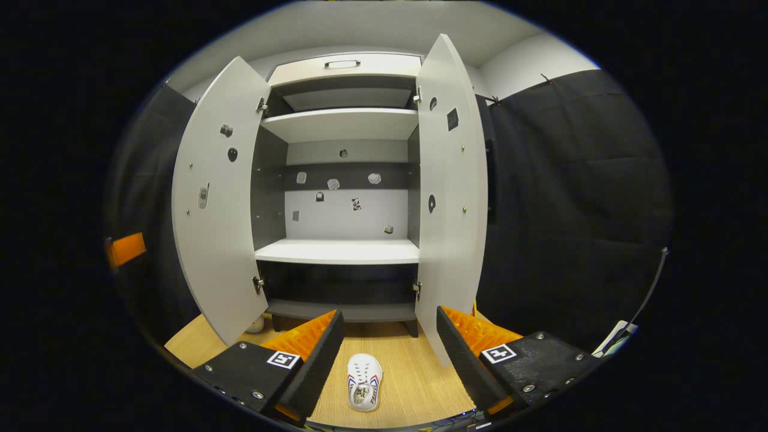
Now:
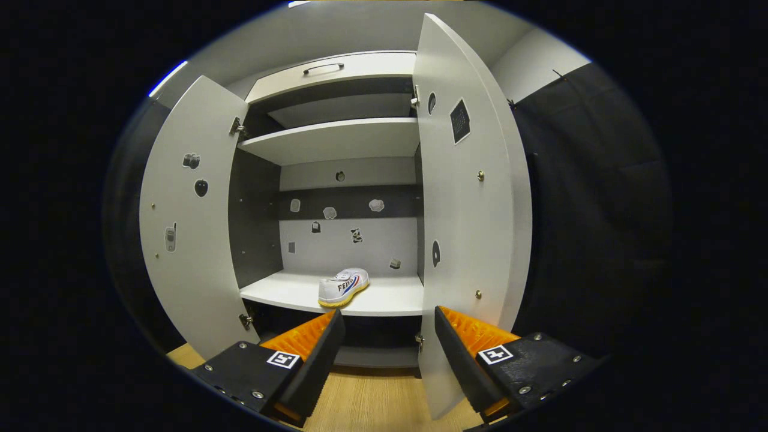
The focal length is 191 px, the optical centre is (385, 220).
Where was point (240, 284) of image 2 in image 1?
[255, 246]
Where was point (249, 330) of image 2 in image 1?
[259, 294]
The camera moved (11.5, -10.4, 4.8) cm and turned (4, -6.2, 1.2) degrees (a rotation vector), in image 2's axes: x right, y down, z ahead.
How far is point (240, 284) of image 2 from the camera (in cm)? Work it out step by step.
In image 1: (255, 246)
Lens distortion: too large to triangulate
Depth: about 40.5 cm
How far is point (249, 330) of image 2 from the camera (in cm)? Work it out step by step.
In image 1: (259, 294)
Lens distortion: too large to triangulate
Depth: about 36.8 cm
